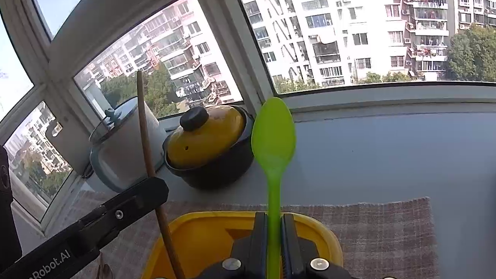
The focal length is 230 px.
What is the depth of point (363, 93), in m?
0.426
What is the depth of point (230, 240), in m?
0.201
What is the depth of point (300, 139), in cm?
42.4
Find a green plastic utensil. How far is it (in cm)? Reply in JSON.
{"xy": [272, 138], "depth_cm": 13.1}
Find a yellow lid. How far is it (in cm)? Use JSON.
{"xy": [205, 133], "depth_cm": 35.3}
